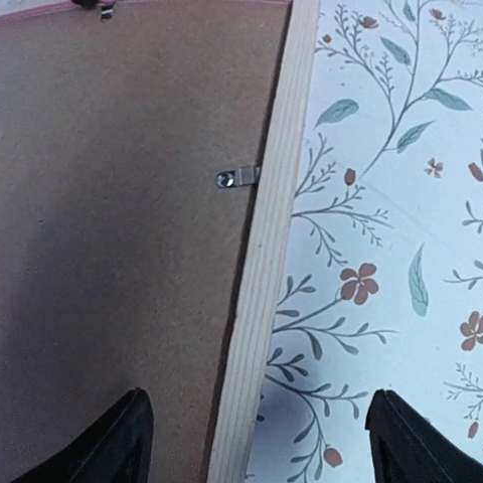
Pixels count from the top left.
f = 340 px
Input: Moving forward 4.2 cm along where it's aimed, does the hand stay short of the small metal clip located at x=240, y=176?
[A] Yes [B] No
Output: A
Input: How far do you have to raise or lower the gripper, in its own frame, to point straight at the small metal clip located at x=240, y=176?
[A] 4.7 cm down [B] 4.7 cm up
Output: B
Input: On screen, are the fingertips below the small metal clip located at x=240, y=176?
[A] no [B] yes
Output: B
